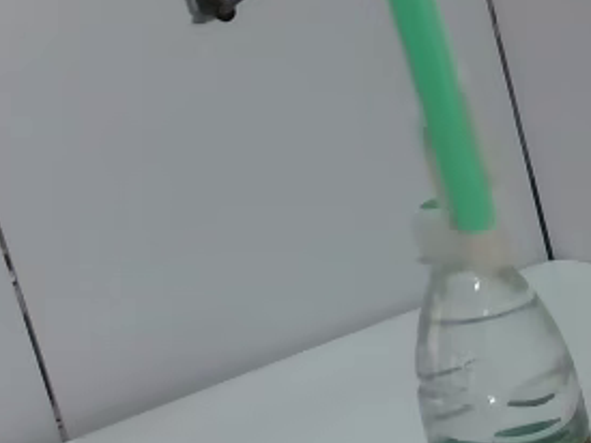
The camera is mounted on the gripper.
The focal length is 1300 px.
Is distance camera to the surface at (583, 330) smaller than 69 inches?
yes
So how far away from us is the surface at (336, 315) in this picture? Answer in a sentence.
From where the picture was taken, the surface at (336, 315) is about 98.0 centimetres away.
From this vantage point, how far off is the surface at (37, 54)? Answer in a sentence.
The camera sees the surface at (37, 54) at a depth of 88.8 centimetres.
